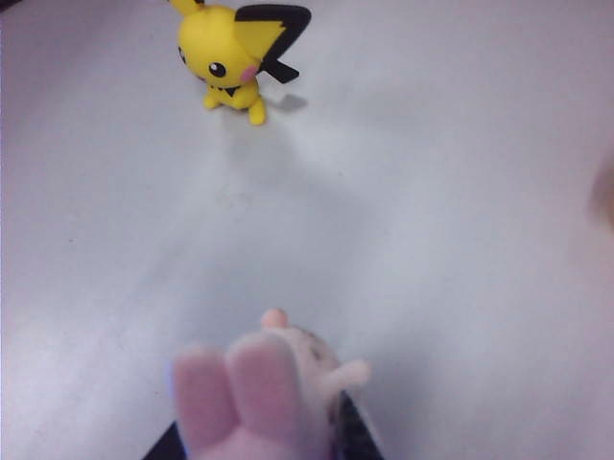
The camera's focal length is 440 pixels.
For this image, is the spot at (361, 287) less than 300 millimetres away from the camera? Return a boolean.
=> true
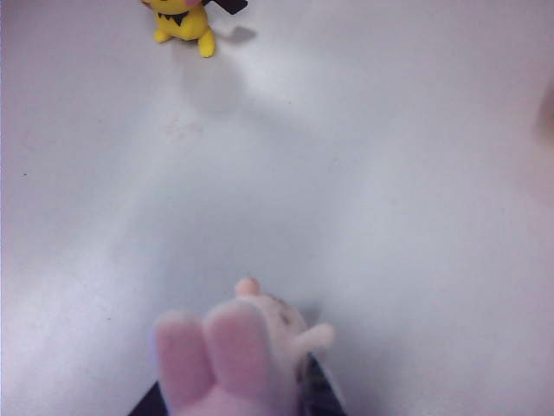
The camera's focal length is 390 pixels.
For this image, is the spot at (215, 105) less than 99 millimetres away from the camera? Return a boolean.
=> false
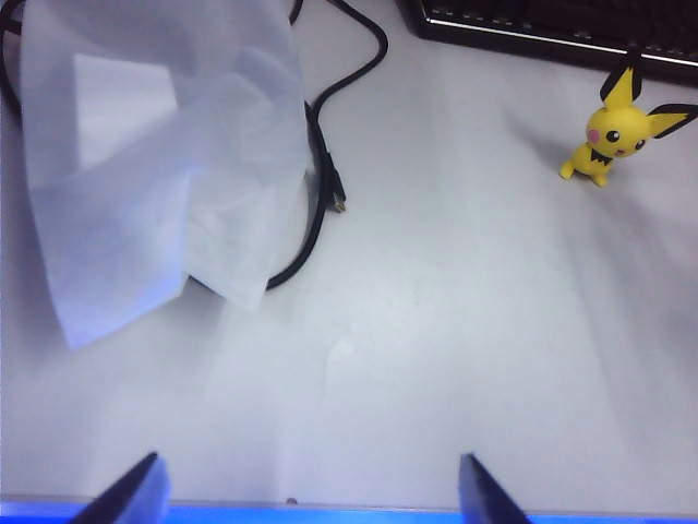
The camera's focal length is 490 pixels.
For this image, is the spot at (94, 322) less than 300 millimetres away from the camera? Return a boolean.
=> true
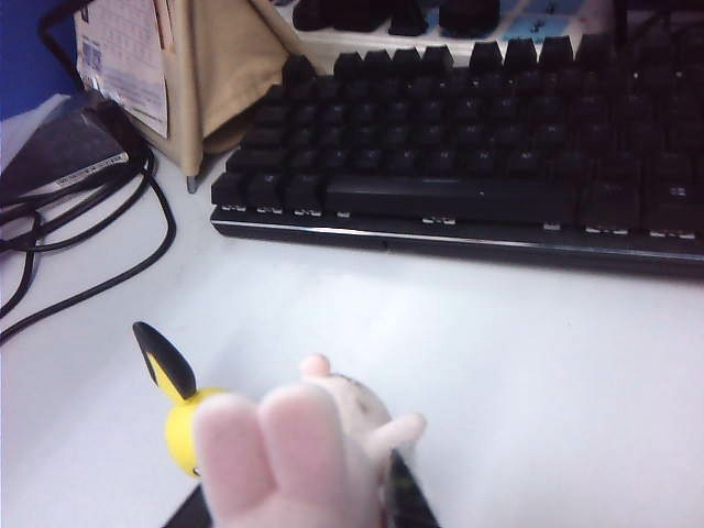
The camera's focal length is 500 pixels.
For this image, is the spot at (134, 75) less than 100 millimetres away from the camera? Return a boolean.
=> false
